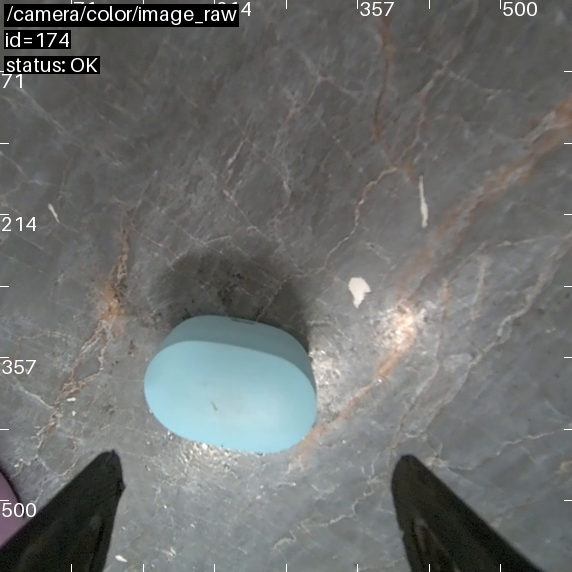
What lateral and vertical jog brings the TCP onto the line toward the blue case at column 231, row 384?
Left 8 mm, then up 13 mm.
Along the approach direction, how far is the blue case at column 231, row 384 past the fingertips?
19 mm.
